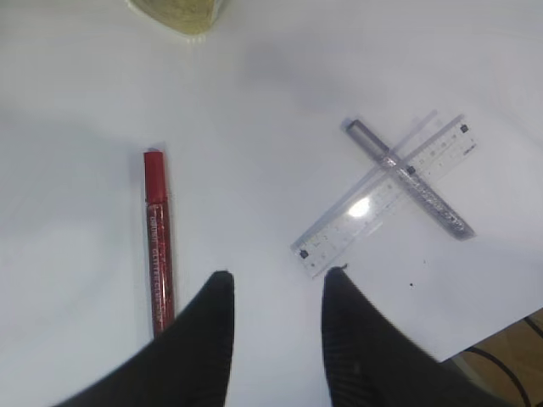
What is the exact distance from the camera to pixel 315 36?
0.297 m

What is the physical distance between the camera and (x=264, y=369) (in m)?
0.289

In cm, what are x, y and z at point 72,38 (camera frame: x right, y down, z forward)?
(-12.3, -9.3, 26.0)

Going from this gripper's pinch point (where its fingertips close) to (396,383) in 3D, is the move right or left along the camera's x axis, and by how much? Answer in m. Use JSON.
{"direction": "right", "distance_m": 0.018}

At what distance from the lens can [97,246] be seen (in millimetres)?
263

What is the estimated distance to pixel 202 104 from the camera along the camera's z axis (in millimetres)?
279

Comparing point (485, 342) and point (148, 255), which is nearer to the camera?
point (148, 255)

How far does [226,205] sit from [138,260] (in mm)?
66

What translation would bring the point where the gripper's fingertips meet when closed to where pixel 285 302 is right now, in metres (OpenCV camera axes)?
(0.007, 0.047, 0.172)

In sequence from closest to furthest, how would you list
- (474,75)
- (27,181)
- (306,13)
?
1. (27,181)
2. (306,13)
3. (474,75)

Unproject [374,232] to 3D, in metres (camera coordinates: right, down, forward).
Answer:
(0.075, 0.032, 0.308)

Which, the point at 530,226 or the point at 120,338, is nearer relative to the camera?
the point at 120,338

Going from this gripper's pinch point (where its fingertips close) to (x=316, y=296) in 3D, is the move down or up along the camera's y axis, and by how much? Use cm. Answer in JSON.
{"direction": "down", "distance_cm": 4.4}

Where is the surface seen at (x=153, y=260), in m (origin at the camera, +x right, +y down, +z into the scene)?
(-0.074, 0.044, 0.261)

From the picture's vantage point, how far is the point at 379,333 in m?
0.084

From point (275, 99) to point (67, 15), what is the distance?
0.457 feet

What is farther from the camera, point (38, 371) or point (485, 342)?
point (485, 342)

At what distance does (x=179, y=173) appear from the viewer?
275mm

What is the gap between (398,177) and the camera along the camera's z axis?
1.010 ft

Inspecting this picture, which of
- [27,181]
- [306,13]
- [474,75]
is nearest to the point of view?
[27,181]

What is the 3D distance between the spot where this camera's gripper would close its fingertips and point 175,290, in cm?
17.1

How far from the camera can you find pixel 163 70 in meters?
0.273

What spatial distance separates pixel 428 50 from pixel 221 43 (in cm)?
15.7

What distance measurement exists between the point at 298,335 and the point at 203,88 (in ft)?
0.598

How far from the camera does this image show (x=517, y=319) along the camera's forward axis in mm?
339

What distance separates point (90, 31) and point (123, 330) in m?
0.189
